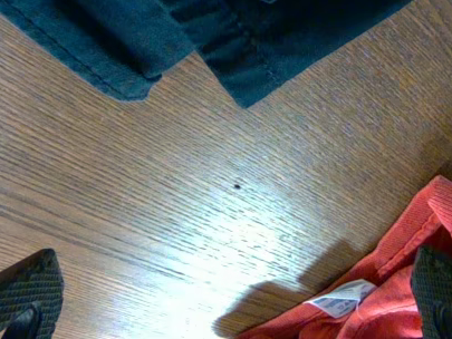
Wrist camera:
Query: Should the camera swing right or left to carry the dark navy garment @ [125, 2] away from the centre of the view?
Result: Right
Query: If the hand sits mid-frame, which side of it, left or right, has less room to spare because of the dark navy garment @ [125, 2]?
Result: Left
